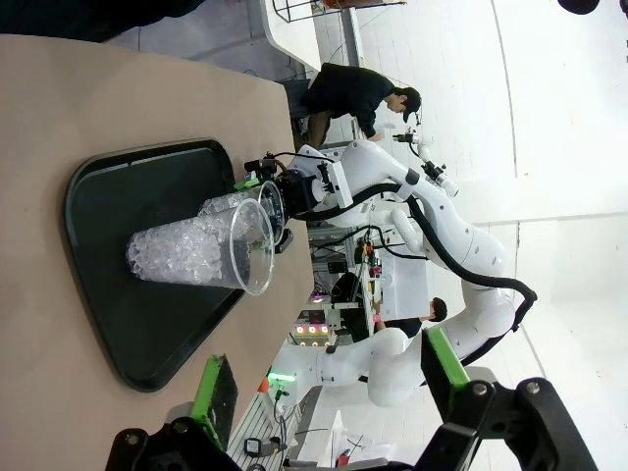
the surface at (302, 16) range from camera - 1.01m
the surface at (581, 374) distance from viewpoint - 2.81m
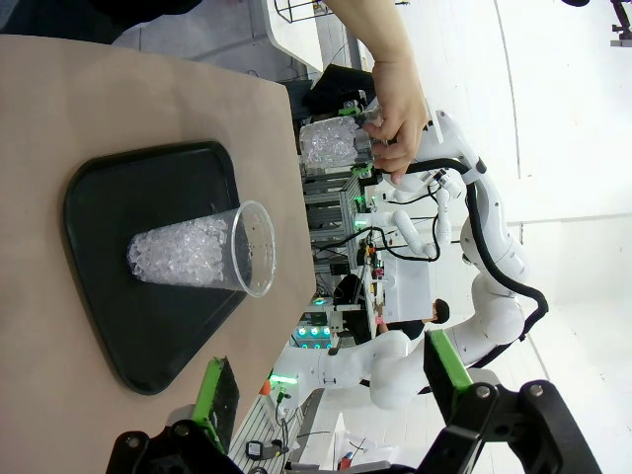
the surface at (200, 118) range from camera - 0.50m
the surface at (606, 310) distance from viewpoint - 3.58m
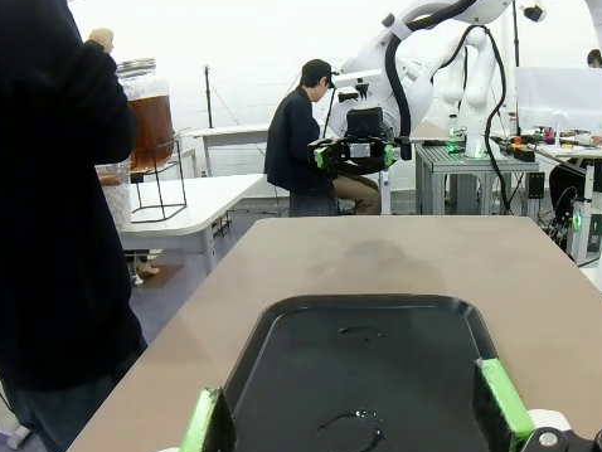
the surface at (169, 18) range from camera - 3.91m
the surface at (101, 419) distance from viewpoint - 0.39m
